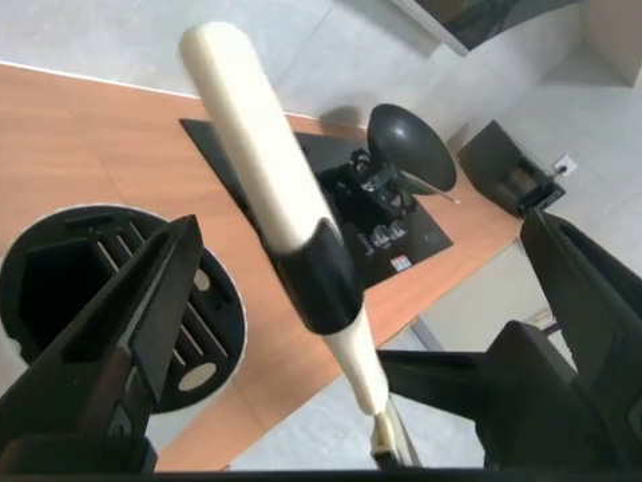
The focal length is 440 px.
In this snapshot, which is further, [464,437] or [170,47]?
[464,437]

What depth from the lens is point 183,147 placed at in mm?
744

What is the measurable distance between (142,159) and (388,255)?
522mm

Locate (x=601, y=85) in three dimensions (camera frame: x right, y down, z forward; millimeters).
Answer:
(1131, -630, 1697)

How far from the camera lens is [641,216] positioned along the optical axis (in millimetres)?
1678

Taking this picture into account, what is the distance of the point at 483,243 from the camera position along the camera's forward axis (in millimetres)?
1424

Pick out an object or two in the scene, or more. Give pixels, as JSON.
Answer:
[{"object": "black band", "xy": [312, 268]}]

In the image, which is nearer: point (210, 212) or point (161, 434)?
point (161, 434)

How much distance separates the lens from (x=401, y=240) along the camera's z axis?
40.27 inches

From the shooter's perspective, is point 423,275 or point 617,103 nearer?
point 423,275

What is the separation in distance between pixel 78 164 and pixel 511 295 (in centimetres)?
166.3

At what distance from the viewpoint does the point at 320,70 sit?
3.322 ft

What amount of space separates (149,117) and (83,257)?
550 mm

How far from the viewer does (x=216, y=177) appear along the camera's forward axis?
751mm

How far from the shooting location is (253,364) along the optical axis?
1.766ft

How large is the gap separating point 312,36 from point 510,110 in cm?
132.4

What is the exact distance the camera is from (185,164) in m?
0.719

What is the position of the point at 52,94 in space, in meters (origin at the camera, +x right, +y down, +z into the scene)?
(-0.379, -0.207, 0.614)
